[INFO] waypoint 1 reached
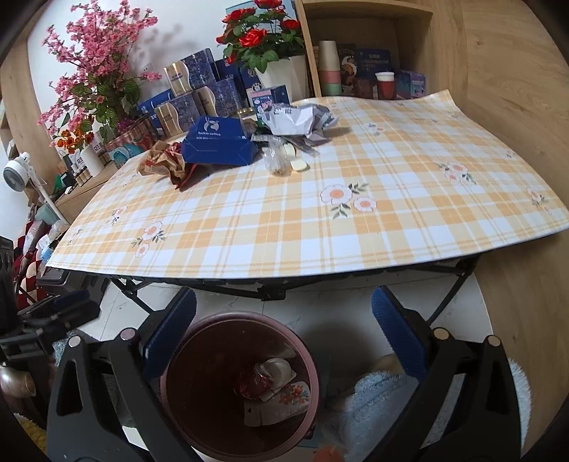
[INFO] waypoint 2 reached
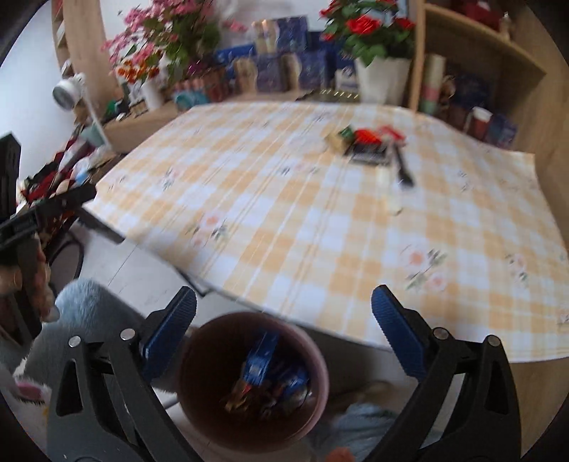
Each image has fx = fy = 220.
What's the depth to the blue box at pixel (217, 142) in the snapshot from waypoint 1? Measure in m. The camera is 0.33 meters from the blue box at pixel (217, 142) in the snapshot from waypoint 1.
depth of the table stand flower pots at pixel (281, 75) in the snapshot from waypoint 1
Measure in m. It's roughly 0.55 meters from the lens.
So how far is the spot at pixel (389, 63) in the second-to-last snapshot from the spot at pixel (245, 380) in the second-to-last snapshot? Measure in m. It's about 1.21 meters.
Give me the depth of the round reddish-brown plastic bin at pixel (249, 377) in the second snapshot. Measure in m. It's roughly 0.33 meters from the lens.
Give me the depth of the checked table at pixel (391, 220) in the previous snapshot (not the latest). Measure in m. Around 0.21 meters.
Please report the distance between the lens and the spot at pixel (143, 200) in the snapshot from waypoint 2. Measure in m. It's about 0.35 meters away.
